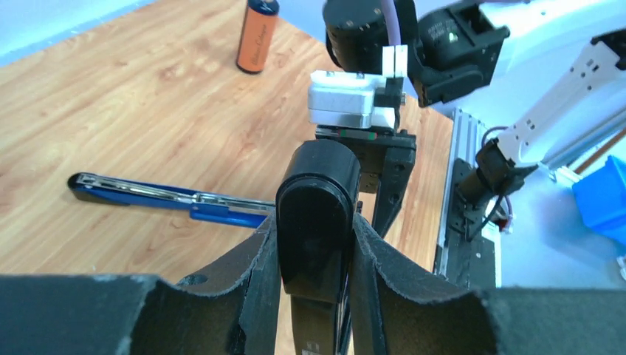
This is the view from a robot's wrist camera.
Could you work out the distance between pixel x=542, y=142 and pixel x=451, y=72 (metres)? Format: JSON
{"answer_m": 0.294}
Could you work out the distance between pixel x=283, y=150 and pixel x=126, y=36 (metres)? Format: JSON
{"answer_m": 0.351}
Could you work out the distance between pixel x=151, y=211 and pixel x=576, y=157 (metres)? Format: JSON
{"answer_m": 1.004}
